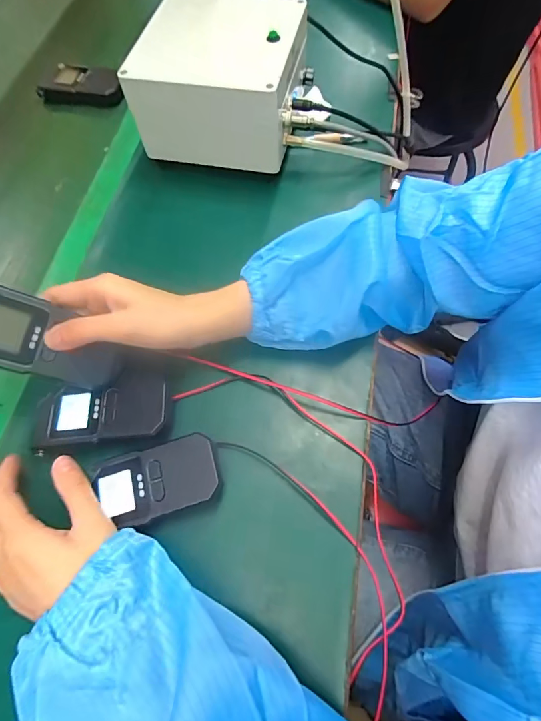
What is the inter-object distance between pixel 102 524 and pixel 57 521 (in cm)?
5.0

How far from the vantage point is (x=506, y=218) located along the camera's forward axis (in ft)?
0.899

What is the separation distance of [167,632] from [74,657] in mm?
53

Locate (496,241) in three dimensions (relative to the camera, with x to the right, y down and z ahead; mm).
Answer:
(161, -85, 284)

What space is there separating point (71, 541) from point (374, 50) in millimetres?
695

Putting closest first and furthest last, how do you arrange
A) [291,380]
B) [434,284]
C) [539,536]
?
[539,536] → [434,284] → [291,380]

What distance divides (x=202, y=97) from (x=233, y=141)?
0.050 metres

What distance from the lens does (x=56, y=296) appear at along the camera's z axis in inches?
12.50

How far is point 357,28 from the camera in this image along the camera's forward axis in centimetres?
57.5

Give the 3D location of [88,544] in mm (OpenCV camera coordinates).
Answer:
(-124, 126, 273)

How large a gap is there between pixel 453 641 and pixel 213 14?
66.4cm

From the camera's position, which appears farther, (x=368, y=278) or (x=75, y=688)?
(x=368, y=278)

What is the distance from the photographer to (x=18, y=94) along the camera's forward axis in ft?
1.836

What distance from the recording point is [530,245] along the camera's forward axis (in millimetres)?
269

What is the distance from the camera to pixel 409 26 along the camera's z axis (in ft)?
1.972

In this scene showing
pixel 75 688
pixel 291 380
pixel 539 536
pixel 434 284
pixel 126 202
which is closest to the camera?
pixel 75 688

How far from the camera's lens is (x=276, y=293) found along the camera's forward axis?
0.326 metres

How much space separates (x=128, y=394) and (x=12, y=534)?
0.406ft

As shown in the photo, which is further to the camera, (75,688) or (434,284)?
(434,284)

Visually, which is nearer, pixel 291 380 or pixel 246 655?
pixel 246 655

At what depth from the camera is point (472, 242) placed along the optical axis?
30.1 centimetres

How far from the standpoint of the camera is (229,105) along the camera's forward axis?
1.246ft

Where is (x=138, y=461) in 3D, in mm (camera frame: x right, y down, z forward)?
(-104, 80, 314)
